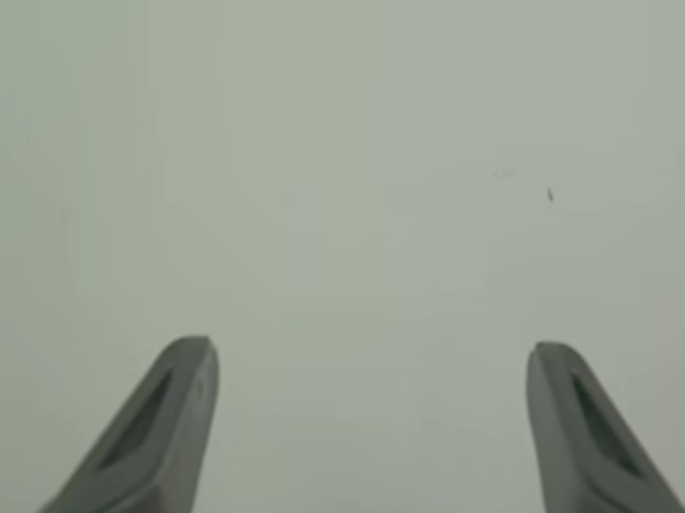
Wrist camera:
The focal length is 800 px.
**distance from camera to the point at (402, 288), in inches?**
Close to 22.3 inches.

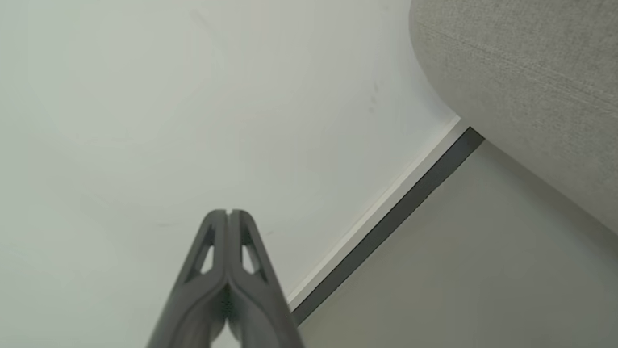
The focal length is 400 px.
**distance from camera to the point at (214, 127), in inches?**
Close to 20.8 inches.

